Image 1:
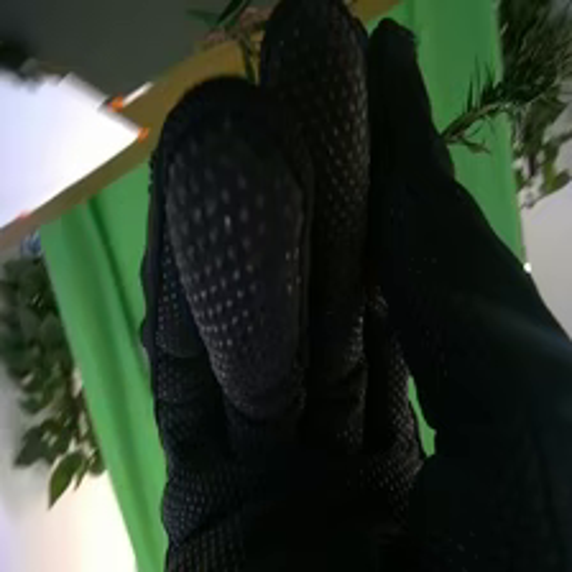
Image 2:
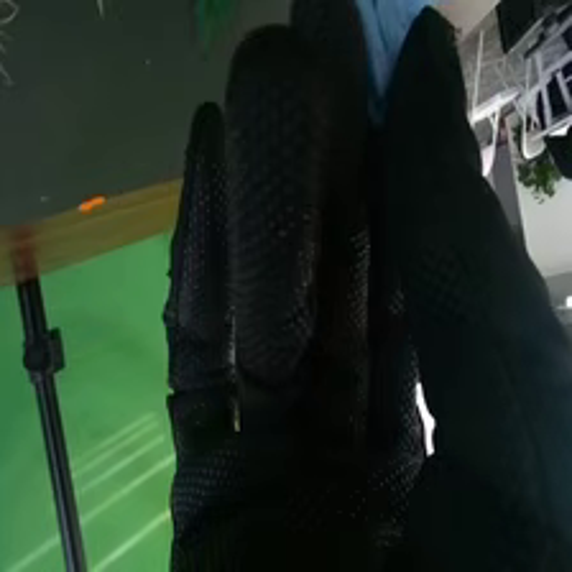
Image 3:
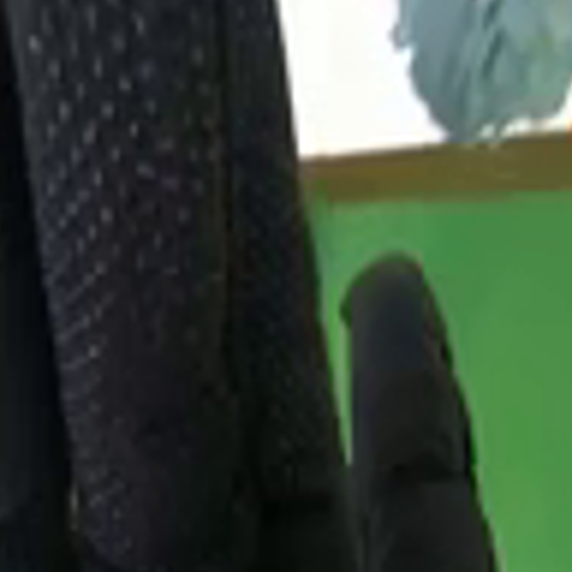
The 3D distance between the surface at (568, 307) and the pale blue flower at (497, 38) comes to 1.0 meters.
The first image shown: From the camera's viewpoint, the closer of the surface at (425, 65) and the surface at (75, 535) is the surface at (425, 65).
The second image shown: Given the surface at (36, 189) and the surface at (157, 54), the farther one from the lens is the surface at (36, 189).
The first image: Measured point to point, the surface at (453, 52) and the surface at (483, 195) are 0.3 meters apart.
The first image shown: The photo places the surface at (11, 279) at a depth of 2.4 meters.
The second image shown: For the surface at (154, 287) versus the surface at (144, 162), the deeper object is the surface at (154, 287).
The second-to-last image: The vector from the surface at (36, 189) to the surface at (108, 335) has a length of 1.0 meters.
